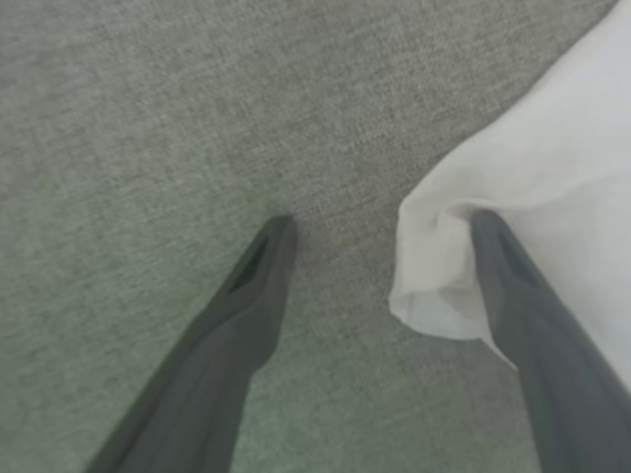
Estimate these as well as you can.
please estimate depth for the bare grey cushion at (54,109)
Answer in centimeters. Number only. 10
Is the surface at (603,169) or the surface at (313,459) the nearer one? surface at (603,169)
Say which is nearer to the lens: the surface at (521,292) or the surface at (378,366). surface at (521,292)
